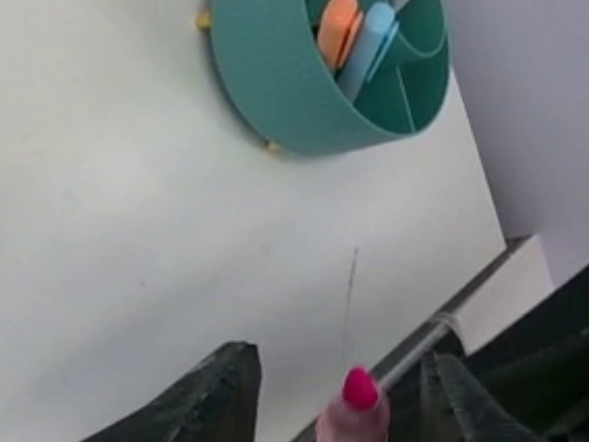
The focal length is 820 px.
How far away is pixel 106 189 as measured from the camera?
0.450 metres

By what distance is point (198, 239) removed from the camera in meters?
0.491

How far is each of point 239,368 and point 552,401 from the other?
89 millimetres

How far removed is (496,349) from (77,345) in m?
0.293

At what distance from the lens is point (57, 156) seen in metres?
0.431

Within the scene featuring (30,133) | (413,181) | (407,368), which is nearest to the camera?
(30,133)

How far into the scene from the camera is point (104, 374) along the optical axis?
430 mm

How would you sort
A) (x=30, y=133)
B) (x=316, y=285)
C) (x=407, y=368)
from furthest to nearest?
1. (x=407, y=368)
2. (x=316, y=285)
3. (x=30, y=133)

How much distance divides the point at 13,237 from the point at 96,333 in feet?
0.211

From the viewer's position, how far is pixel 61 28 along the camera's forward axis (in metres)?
0.445

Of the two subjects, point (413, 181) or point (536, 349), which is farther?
point (413, 181)

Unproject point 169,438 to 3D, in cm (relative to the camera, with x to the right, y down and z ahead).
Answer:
(-1.5, 2.6, 9.7)

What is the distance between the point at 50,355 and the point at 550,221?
21.03 inches

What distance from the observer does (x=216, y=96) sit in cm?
52.0

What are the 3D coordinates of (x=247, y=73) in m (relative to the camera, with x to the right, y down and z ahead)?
(-0.026, -0.085, 0.487)

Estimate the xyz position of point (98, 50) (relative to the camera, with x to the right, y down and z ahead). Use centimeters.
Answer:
(-10.5, -9.2, 46.0)

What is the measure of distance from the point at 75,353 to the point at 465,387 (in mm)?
334

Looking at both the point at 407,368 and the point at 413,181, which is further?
the point at 413,181

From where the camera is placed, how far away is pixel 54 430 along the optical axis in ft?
1.329

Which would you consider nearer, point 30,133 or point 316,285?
point 30,133

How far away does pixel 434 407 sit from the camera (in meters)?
0.111

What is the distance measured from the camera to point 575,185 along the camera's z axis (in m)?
0.758

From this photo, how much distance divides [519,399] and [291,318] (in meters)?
0.365
